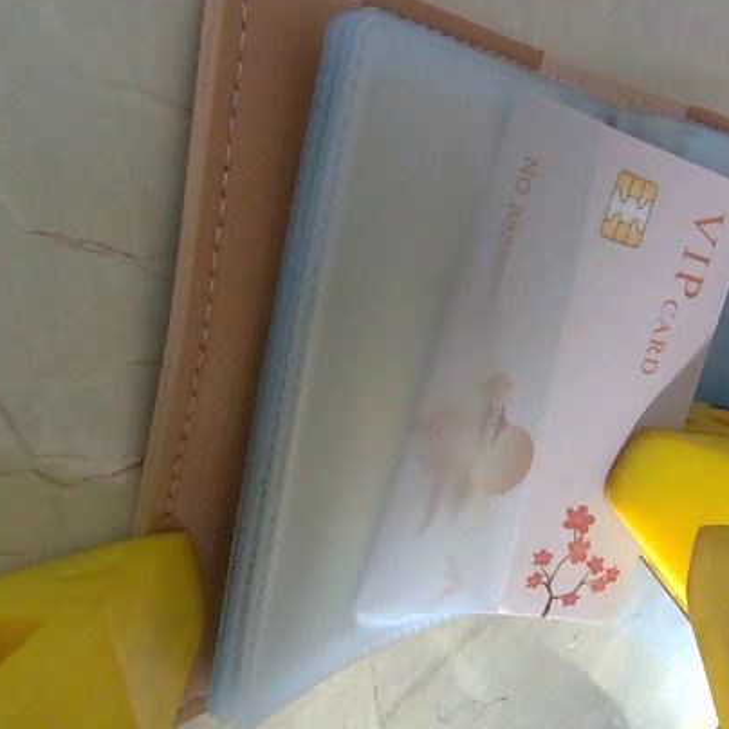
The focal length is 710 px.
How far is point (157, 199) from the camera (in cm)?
7.7
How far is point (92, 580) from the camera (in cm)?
7.5
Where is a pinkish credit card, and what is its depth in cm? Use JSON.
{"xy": [589, 387], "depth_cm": 12.2}
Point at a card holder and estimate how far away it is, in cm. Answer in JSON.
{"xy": [210, 314], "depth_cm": 8.4}
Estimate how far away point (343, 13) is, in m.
0.081
